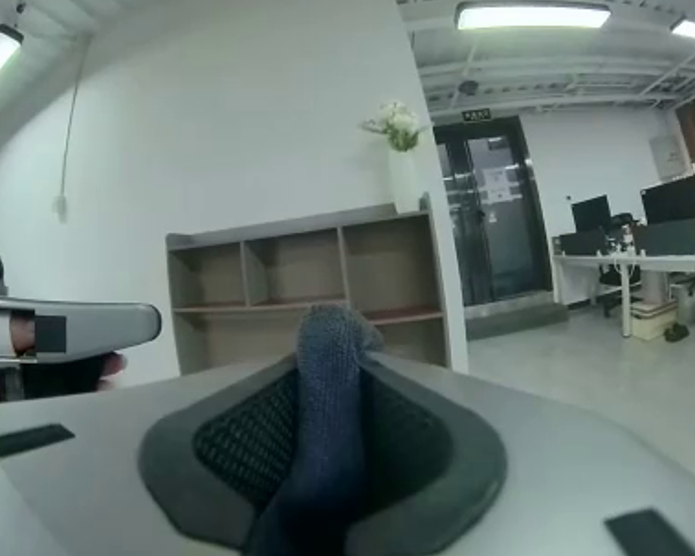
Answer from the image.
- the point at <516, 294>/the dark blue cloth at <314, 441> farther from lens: The point at <516, 294>.
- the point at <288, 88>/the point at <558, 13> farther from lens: The point at <558, 13>.
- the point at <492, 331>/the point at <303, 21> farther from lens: The point at <492, 331>.
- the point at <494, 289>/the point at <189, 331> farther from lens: The point at <494, 289>.
